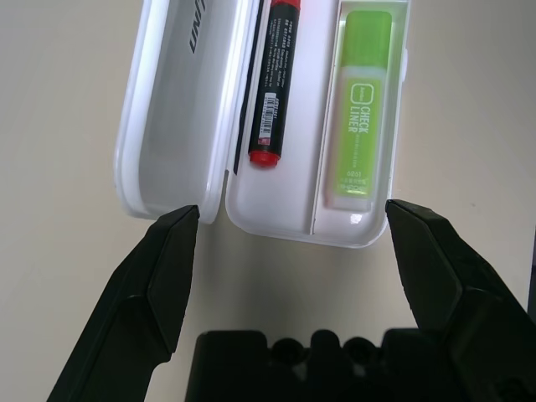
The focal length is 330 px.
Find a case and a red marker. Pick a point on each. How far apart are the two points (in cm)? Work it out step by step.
Case: pixel (187, 117), depth ~ 13.9 cm
Red marker: pixel (278, 56), depth ~ 18.4 cm
Gap across the image ~ 6.1 cm
Depth gap = 18.4 - 13.9 = 4.5 cm
Straight-line distance = sqrt(gap across the image**2 + depth gap**2) = sqrt(6.1**2 + 4.5**2) = 7.6 cm
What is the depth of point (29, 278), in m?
0.197
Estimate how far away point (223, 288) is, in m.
0.182
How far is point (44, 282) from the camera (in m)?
0.196
